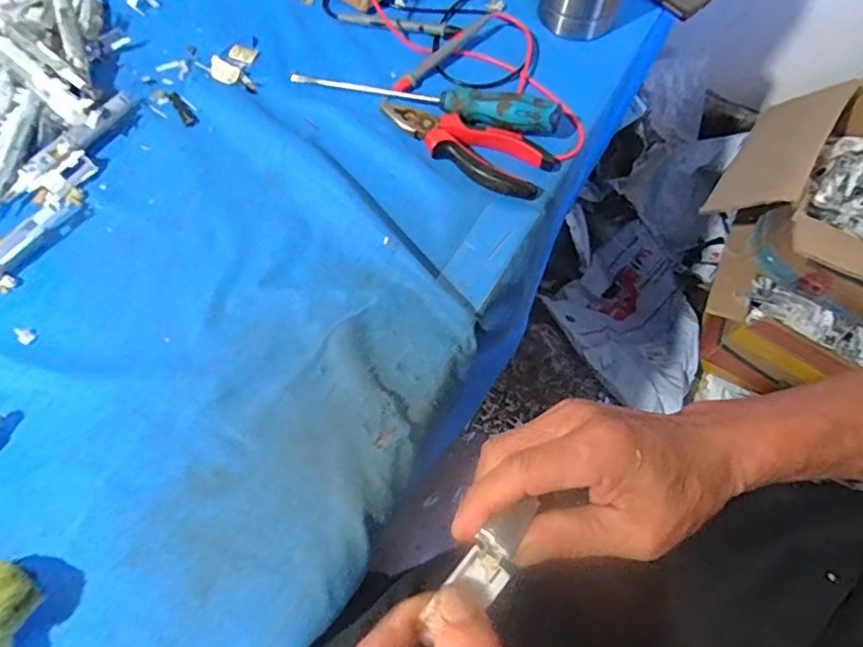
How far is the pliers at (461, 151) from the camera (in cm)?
47.5
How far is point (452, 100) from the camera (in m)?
0.474
